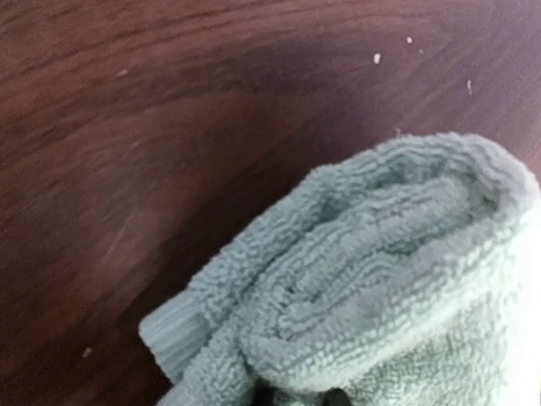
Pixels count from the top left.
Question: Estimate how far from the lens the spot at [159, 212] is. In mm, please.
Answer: About 84 mm

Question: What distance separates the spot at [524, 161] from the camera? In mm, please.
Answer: About 208 mm

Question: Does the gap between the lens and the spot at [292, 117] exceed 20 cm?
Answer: Nope

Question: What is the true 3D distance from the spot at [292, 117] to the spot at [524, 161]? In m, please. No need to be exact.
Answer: About 0.19 m

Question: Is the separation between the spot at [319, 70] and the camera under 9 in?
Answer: Yep

